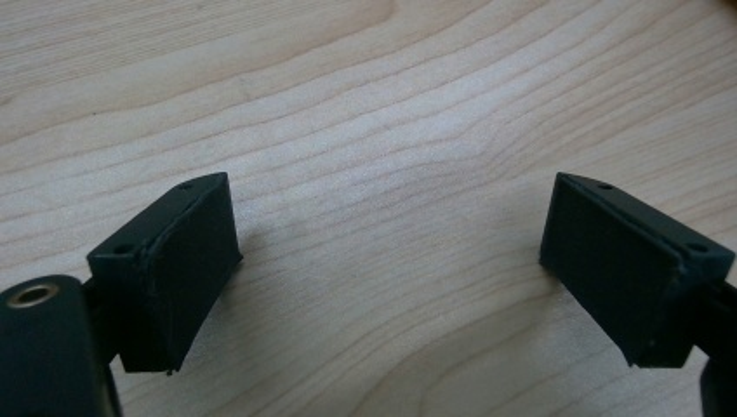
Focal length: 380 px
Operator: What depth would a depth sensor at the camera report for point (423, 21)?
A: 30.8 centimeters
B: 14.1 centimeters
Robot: B
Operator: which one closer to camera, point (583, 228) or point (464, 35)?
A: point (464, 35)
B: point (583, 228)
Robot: B
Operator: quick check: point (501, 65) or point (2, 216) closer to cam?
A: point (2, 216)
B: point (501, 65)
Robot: A
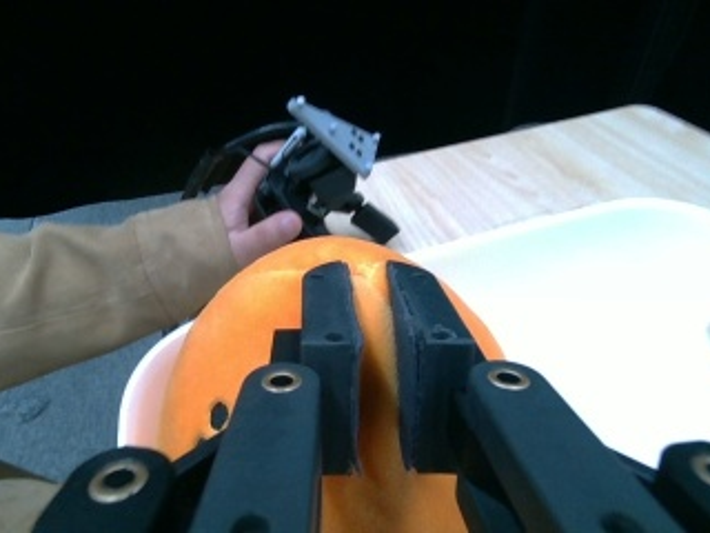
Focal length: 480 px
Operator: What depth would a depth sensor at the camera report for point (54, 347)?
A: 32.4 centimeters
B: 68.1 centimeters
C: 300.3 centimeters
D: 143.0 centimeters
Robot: A
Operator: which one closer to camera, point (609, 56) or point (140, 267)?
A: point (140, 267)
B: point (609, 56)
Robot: A
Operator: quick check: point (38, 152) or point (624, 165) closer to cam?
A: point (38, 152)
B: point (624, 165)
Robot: B
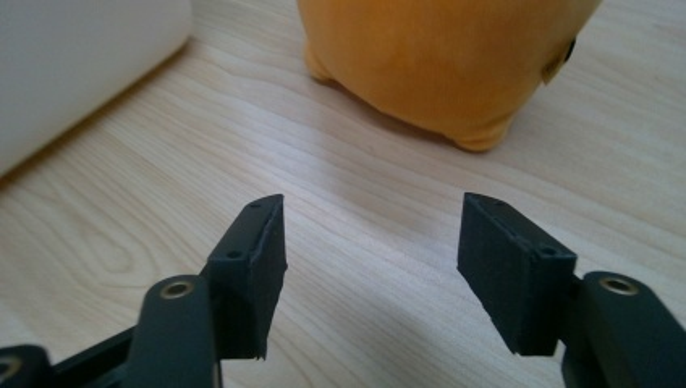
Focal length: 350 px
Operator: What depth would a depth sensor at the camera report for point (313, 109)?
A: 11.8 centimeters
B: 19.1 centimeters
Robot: B
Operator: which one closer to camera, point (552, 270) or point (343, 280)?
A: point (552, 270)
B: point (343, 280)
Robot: A
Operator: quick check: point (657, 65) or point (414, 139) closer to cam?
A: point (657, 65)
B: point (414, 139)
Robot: B
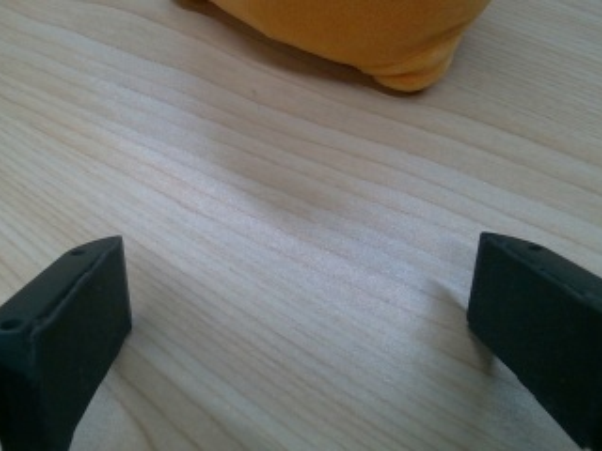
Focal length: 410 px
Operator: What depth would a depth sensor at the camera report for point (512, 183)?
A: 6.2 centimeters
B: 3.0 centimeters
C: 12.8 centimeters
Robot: C
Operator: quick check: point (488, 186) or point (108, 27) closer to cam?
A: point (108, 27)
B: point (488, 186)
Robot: B
